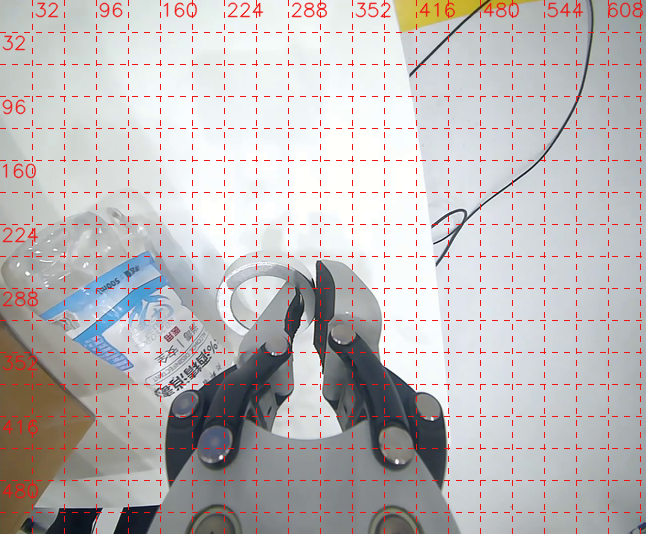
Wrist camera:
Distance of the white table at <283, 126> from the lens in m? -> 0.135 m
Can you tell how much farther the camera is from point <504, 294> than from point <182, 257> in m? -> 0.649 m
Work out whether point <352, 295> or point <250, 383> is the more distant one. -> Point <352, 295>
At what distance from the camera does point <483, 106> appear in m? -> 0.619 m
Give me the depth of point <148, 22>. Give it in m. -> 0.112 m
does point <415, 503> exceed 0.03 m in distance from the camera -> Yep
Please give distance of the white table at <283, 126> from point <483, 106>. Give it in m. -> 0.761 m
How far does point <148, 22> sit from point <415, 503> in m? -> 0.218 m
